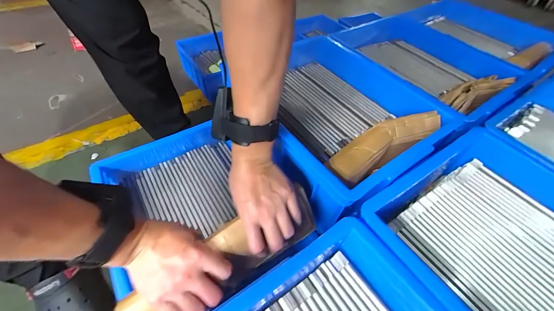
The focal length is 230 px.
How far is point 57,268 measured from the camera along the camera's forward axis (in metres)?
0.452

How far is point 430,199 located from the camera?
0.507 m

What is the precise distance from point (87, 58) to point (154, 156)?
1.093 meters

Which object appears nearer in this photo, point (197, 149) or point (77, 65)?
point (197, 149)

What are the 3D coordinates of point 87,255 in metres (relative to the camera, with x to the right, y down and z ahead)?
(-0.175, 0.092, 0.216)

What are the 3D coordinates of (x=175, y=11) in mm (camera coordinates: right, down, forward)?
(-567, -804, 1313)

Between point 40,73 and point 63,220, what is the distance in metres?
1.311

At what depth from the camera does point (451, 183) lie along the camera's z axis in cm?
42.4

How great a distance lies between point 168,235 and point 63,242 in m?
0.093

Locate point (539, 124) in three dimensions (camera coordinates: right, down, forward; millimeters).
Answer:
(463, -55, 415)

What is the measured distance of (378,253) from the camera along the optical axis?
23.2 centimetres

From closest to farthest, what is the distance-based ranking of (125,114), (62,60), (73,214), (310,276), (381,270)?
1. (73,214)
2. (381,270)
3. (310,276)
4. (125,114)
5. (62,60)

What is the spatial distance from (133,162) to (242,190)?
289 mm

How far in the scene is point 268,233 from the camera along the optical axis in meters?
0.280

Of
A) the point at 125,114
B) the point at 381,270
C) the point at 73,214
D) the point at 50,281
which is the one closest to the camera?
the point at 73,214

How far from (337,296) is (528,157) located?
31.6 centimetres

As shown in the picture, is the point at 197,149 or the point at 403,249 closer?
the point at 403,249

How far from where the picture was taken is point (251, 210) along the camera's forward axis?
0.918 ft

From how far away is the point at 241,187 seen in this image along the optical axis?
295 millimetres

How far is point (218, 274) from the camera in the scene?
0.264 m

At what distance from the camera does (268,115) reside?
0.269m

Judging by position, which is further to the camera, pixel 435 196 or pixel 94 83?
pixel 94 83

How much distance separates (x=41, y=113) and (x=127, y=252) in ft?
3.936
